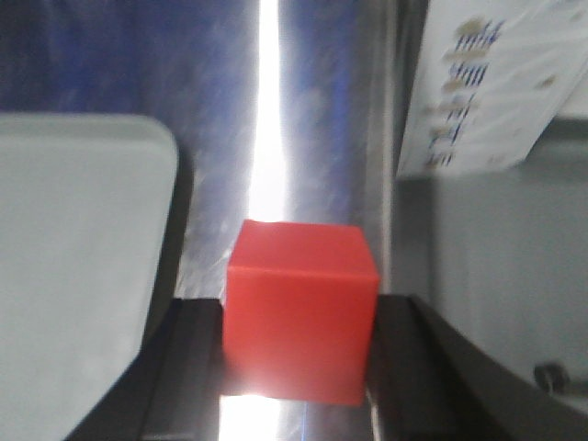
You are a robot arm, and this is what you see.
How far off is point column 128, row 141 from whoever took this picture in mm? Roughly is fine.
283
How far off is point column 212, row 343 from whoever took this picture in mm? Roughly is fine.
95
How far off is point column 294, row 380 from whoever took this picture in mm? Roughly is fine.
103
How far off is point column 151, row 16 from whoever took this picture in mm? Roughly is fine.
331
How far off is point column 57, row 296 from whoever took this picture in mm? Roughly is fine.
254
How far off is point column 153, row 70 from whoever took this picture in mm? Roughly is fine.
314
